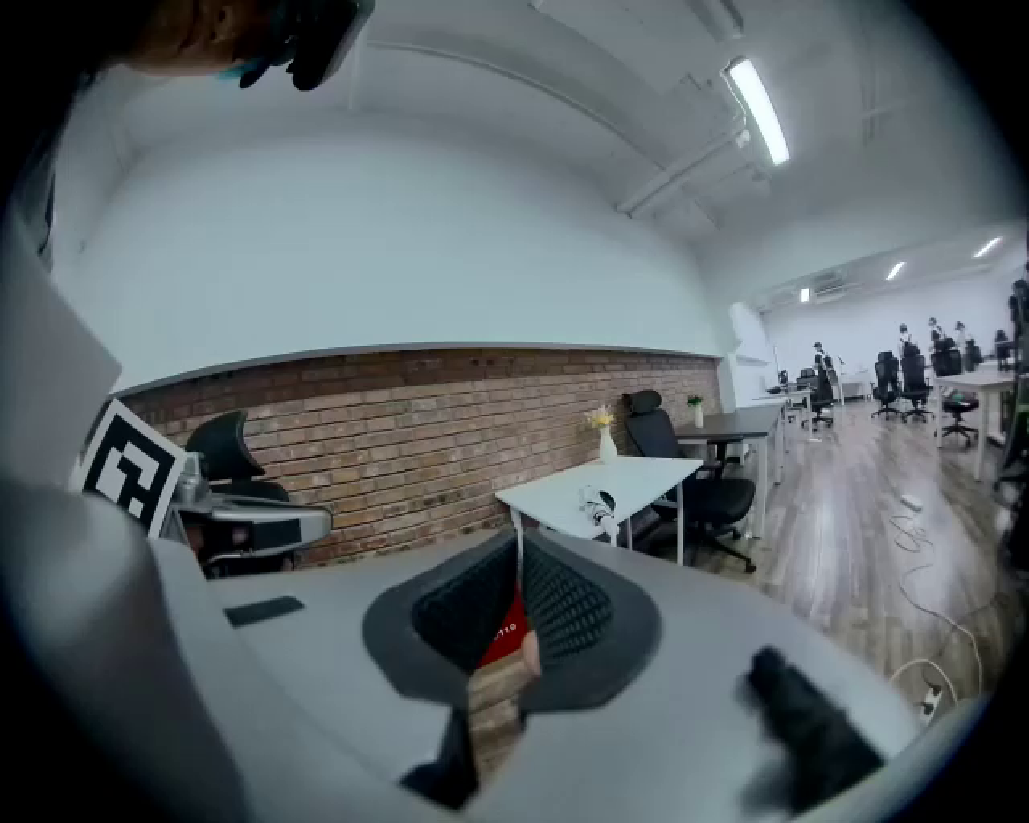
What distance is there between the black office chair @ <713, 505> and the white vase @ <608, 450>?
64.4 centimeters

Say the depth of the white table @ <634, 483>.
91.0 centimeters

